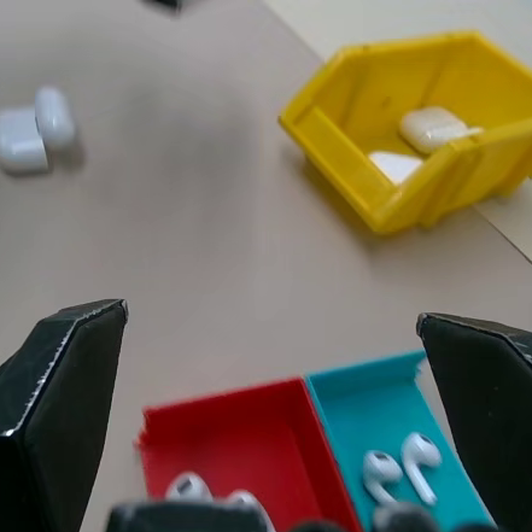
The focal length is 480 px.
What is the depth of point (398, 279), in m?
0.284
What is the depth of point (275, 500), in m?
0.193
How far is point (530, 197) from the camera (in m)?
0.355
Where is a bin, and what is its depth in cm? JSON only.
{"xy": [345, 115], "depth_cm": 33.6}
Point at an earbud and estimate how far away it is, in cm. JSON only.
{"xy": [383, 471], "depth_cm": 19.9}
